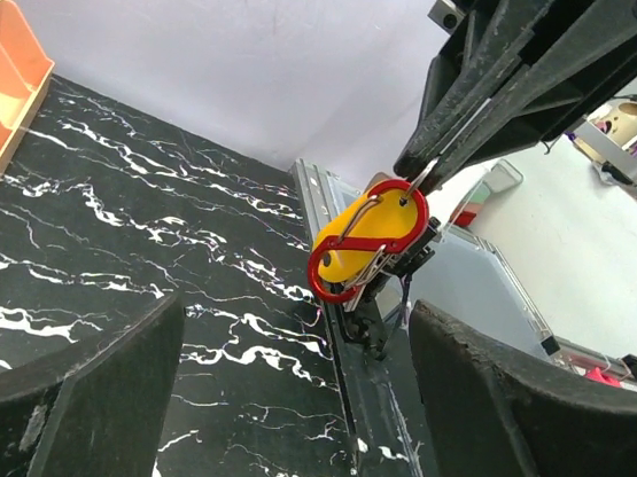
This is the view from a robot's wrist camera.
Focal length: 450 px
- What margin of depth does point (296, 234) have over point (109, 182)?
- 14.5 cm
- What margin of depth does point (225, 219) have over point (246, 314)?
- 9.7 cm
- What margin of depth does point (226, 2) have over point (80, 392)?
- 53.0 cm
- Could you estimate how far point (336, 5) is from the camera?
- 63.3 cm
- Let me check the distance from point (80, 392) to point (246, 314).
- 39.9 cm
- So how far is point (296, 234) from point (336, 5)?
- 32.4 cm
